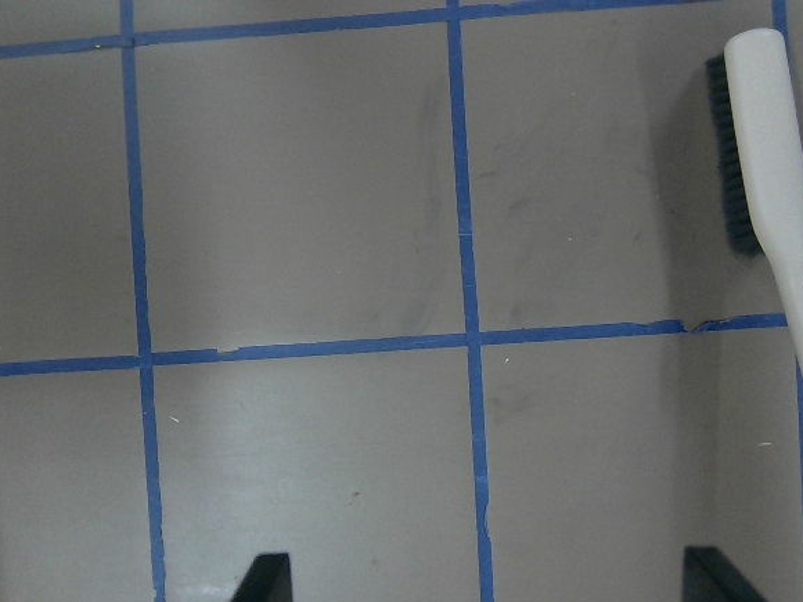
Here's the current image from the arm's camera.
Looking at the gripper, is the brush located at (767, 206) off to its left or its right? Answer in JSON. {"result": "right"}
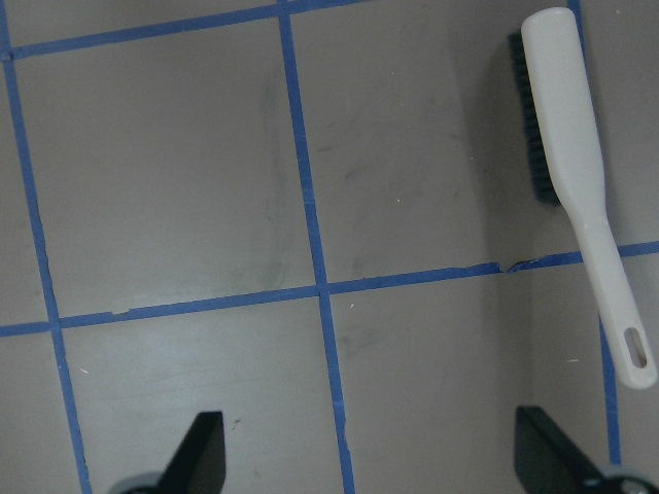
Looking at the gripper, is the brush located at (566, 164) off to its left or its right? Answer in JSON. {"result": "right"}
